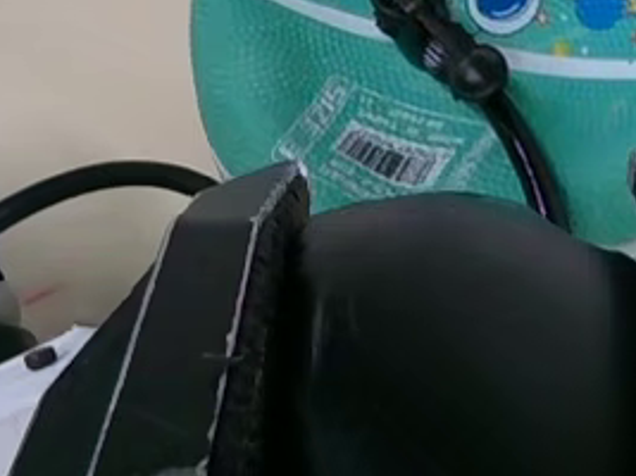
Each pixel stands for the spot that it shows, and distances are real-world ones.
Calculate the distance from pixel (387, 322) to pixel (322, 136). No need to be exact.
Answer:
18 cm
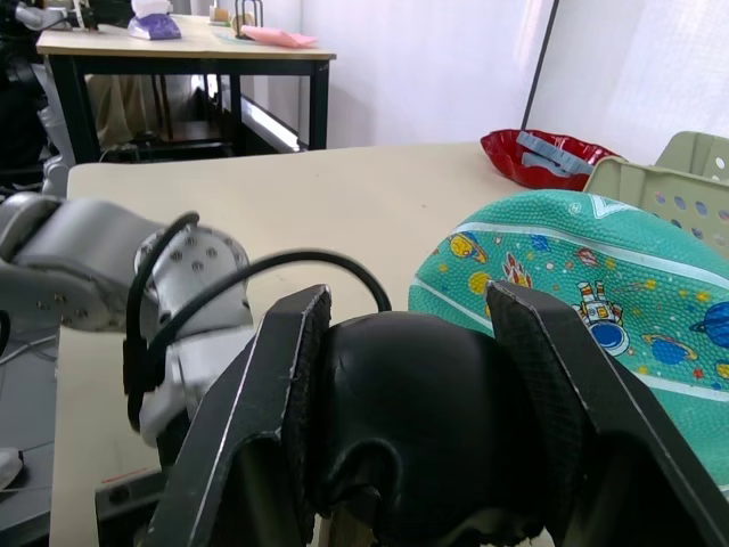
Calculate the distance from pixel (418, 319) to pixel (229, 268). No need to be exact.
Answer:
18 cm
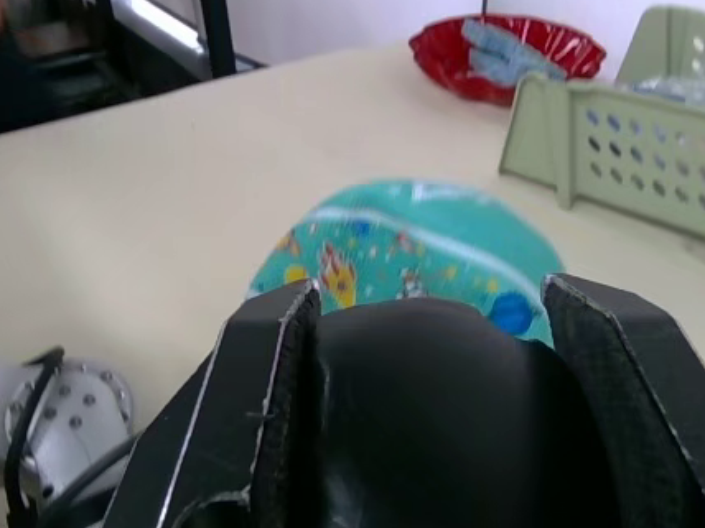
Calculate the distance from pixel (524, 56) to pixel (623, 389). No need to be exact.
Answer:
72 cm
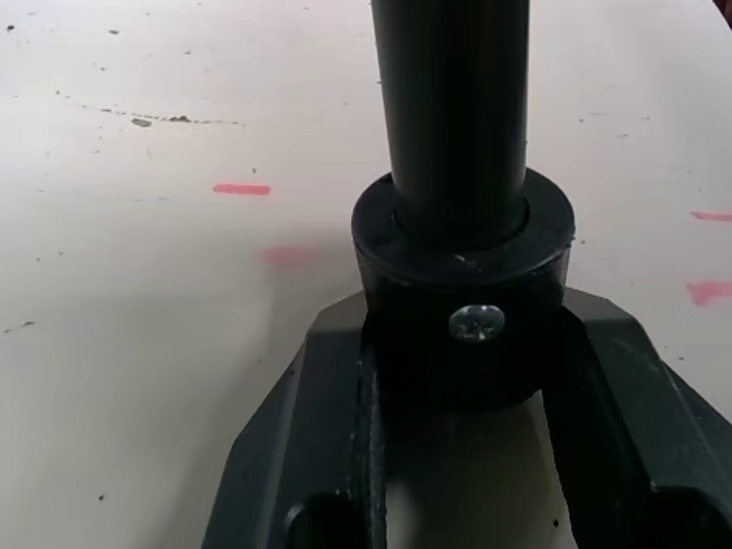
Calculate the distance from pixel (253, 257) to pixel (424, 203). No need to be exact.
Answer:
5 cm
